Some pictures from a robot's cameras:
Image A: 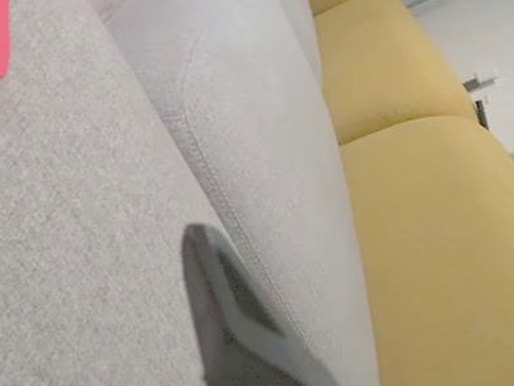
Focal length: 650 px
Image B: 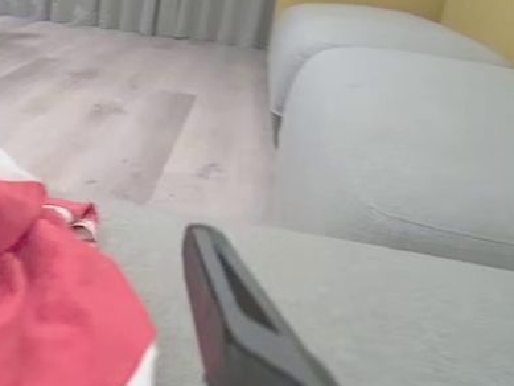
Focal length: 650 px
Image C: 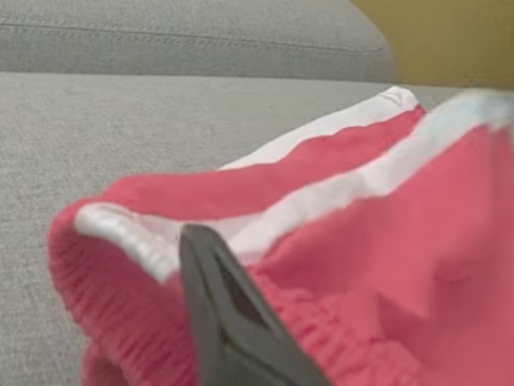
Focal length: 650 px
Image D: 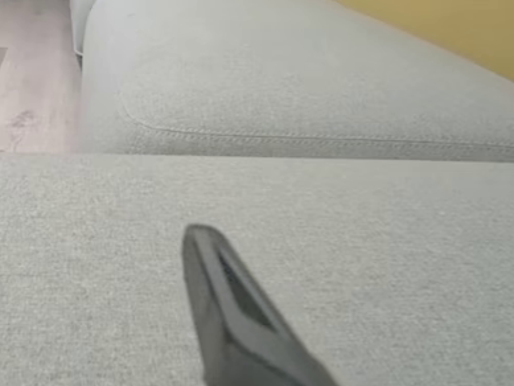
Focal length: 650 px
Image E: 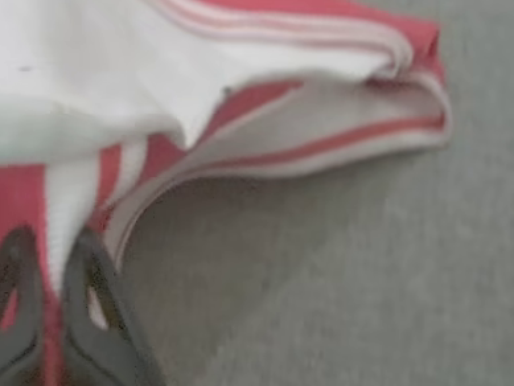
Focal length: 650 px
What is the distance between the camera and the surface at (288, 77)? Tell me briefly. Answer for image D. That's 79.4 cm.
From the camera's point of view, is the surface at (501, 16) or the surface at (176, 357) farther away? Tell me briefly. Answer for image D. That's the surface at (501, 16).
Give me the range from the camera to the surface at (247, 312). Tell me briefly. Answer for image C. It's about 9.4 cm away.
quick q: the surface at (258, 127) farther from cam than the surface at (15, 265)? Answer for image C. yes
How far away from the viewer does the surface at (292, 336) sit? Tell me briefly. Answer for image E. Depth: 13.8 cm.
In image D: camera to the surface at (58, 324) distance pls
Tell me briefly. Roughly 26.6 cm from the viewpoint.
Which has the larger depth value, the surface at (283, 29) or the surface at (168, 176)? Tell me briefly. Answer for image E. I think the surface at (283, 29).
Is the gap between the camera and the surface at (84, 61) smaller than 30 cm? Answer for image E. yes
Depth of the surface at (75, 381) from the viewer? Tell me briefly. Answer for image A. Roughly 20.2 cm.
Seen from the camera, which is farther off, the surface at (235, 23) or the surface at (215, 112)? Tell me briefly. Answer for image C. Probably the surface at (235, 23).
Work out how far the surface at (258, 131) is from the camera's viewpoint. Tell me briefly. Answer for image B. It's about 216.4 cm away.
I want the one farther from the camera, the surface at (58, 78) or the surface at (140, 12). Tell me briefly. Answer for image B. The surface at (140, 12), by depth.
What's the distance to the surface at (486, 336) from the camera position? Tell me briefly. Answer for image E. 14.7 cm, roughly.
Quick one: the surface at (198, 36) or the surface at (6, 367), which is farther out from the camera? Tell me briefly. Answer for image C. The surface at (198, 36) is the farther one.
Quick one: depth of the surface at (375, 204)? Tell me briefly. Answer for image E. It's 16.4 cm away.
